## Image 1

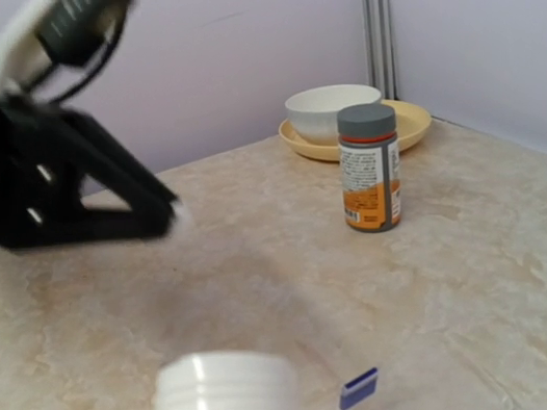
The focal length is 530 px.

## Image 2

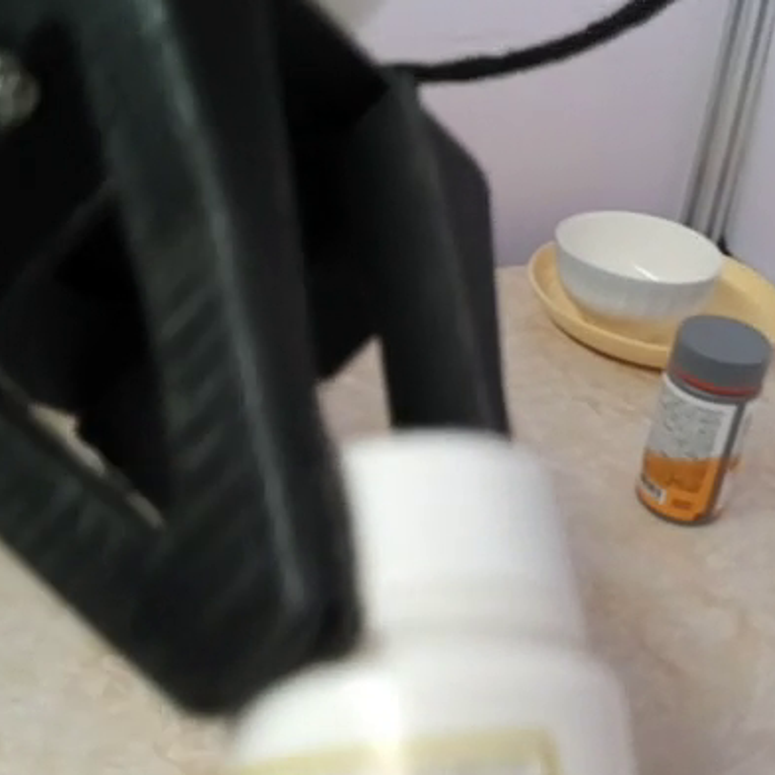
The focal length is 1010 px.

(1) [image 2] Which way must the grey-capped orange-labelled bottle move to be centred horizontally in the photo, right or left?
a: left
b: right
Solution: a: left
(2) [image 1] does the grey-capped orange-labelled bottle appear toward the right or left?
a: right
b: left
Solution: a: right
